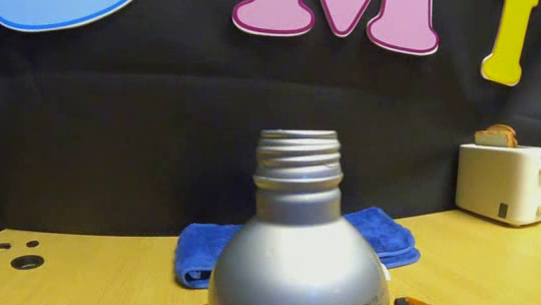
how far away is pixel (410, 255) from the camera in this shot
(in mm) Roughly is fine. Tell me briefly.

Roughly 369 millimetres.

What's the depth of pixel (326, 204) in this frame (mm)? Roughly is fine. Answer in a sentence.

It's 101 millimetres away.

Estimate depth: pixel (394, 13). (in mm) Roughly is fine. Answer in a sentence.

I'd say 428 millimetres.

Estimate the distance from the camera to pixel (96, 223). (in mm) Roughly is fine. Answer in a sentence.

I'd say 429 millimetres.

